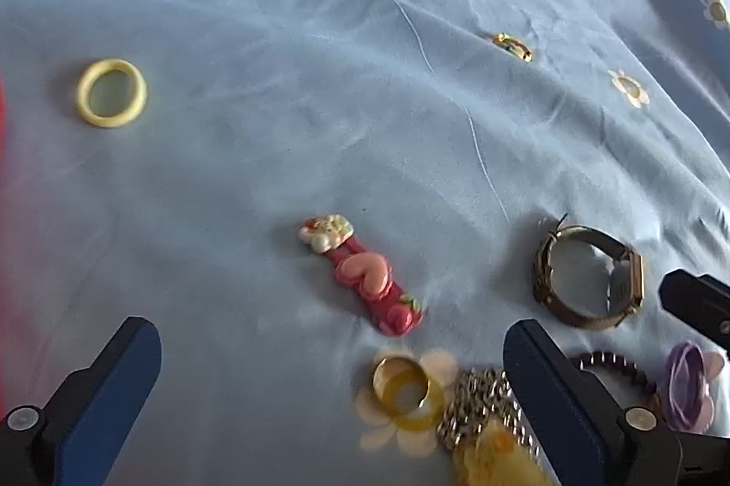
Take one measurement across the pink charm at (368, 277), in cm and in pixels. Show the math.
True size: about 5.8 cm
Opposite edges: (316, 217), (411, 328)
Size in pixels = sqrt((411 - 316)^2 + (328 - 217)^2) = 146 px
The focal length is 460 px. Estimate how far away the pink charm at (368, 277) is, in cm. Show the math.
Depth = focal length * true size / size in pixels = 460 * 5.8 / 146 = 18.3 cm
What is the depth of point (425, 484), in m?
0.138
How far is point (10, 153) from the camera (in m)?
0.177
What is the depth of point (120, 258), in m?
0.164
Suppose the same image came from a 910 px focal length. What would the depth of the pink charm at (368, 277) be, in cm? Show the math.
Depth = focal length * true size / size in pixels = 910 * 5.8 / 146 = 36.2 cm
